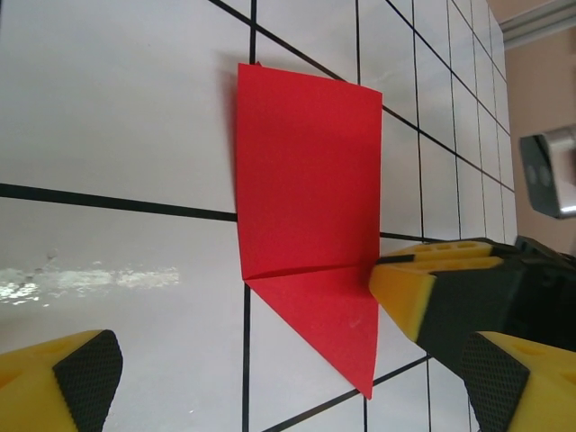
[INFO] nearest pick (the paper at (306, 198), the surface at (428, 55)): the paper at (306, 198)
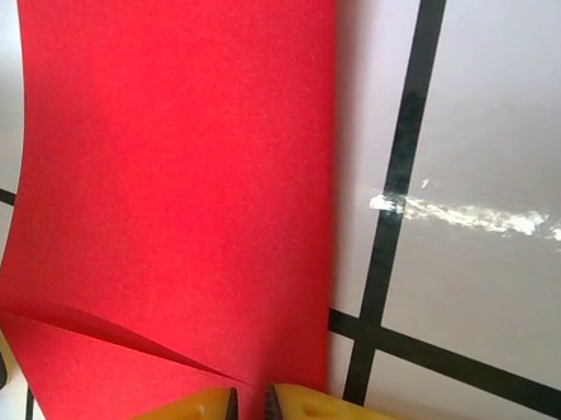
[INFO] nearest pick (the surface at (361, 375), the red paper at (169, 147)): the surface at (361, 375)
